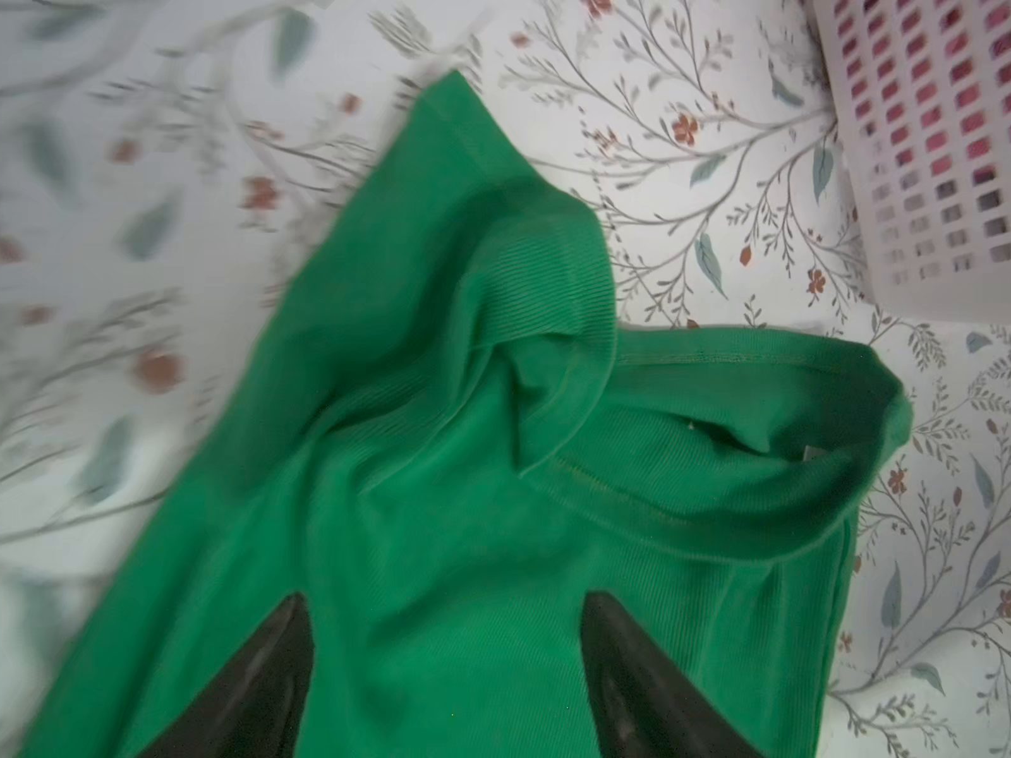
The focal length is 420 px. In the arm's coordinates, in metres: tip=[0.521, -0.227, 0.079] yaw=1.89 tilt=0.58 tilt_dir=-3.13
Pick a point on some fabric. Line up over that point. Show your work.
Fabric: at (502, 456)
Where the gripper would land: (411, 531)
Offset right in the image ≈ 0.037 m
Offset up in the image ≈ 0.027 m
Image right, in the arm's axes = (cos(yaw), sin(yaw)) = (cos(1.89), sin(1.89)) = (-0.314, 0.949)
Image up, in the arm's axes = (-sin(yaw), cos(yaw)) = (-0.949, -0.314)
Move = offset right · image right + offset up · image up = 0.037 · (-0.314, 0.949) + 0.027 · (-0.949, -0.314) = (-0.037, 0.027) m
Goal = tip + move = (0.521, -0.227) + (-0.037, 0.027) = (0.484, -0.200) m
Distance to move = √((-0.037)² + 0.027²) = 0.046 m
Lined up before the move (within 0.02 m)? 0.046 ≥ 0.02, so no
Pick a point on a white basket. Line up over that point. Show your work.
White basket: at (948, 198)
Where the gripper would land: (411, 531)
Offset right in the image ≈ 0.235 m
Offset up in the image ≈ 0.130 m
Image right, in the arm's axes = (cos(yaw), sin(yaw)) = (cos(1.89), sin(1.89)) = (-0.314, 0.949)
Image up, in the arm's axes = (-sin(yaw), cos(yaw)) = (-0.949, -0.314)
Move = offset right · image right + offset up · image up = 0.235 · (-0.314, 0.949) + 0.130 · (-0.949, -0.314) = (-0.197, 0.182) m
Goal = tip + move = (0.521, -0.227) + (-0.197, 0.182) = (0.324, -0.045) m
Distance to move = √((-0.197)² + 0.182²) = 0.268 m
Lined up before the move (within 0.02 m)? 0.268 ≥ 0.02, so no
